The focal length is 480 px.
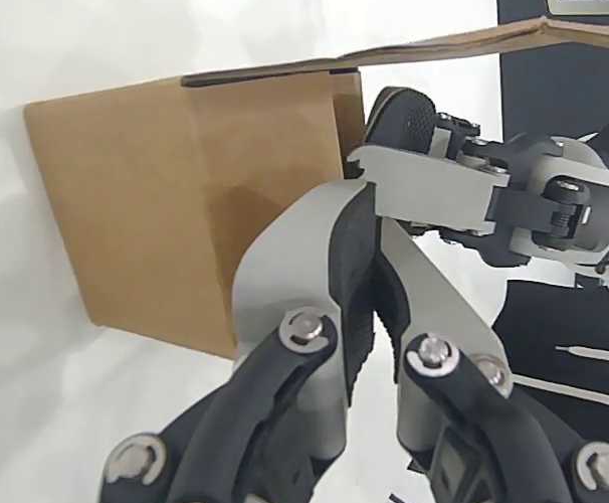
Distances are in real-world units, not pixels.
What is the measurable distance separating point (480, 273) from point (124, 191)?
480 millimetres

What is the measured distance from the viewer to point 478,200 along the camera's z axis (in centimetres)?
15.9

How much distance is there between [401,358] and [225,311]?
0.072 m

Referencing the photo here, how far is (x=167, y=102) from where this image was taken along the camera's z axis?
0.428ft

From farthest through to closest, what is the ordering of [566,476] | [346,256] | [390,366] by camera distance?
[390,366] > [346,256] > [566,476]

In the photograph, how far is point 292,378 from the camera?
87mm

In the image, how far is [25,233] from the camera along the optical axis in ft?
0.562

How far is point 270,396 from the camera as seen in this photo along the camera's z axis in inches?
3.28

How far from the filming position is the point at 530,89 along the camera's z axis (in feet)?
3.267

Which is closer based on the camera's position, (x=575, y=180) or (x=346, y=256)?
(x=346, y=256)

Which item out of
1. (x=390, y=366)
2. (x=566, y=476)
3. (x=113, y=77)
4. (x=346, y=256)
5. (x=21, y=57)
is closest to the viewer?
(x=566, y=476)

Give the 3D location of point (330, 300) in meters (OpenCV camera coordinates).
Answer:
(0.005, 0.010, 0.101)

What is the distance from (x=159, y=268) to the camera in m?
0.158

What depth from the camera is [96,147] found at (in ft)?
0.502

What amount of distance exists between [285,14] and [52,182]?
156 mm

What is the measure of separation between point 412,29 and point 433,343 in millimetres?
347

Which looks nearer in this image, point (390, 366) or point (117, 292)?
point (117, 292)

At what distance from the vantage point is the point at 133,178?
0.490 feet

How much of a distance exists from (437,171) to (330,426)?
0.091 metres

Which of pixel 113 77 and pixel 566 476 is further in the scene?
pixel 113 77

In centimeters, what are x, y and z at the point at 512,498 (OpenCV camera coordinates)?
(2.9, 3.5, 6.5)

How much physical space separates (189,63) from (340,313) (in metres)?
0.159

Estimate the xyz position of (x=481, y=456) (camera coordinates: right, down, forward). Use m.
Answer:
(0.028, 0.032, 0.074)
